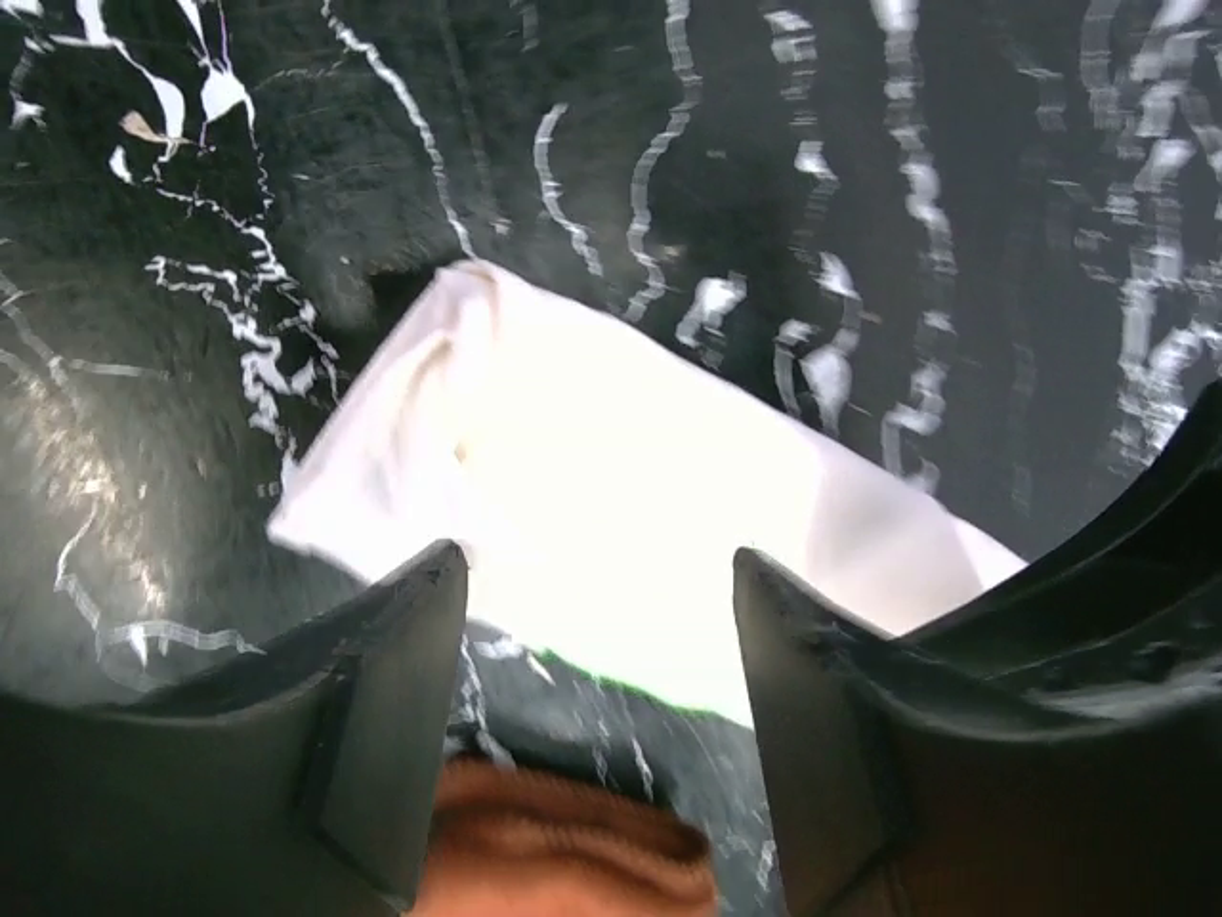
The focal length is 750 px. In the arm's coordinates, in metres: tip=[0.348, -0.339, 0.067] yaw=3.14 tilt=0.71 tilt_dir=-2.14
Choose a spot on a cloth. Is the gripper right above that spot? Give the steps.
Cloth: pixel (600, 476)
Spot straight below the gripper: (521, 486)
Offset right in the picture ≈ 0.021 m
Offset up in the picture ≈ 0.001 m
Picture right, in the arm's axes = (cos(yaw), sin(yaw)) = (cos(3.14), sin(3.14)) = (-1.000, 0.002)
Picture up, in the arm's axes = (-sin(yaw), cos(yaw)) = (-0.002, -1.000)
Move = offset right · picture right + offset up · picture up = 0.021 · (-1.000, 0.002) + 0.001 · (-0.002, -1.000) = (-0.021, -0.001) m
New position = tip + move = (0.348, -0.339) + (-0.021, -0.001) = (0.327, -0.340) m
Distance to move = √((-0.021)² + (-0.001)²) = 0.021 m
Lined up (within 0.02 m)? 0.021 ≥ 0.02, so no
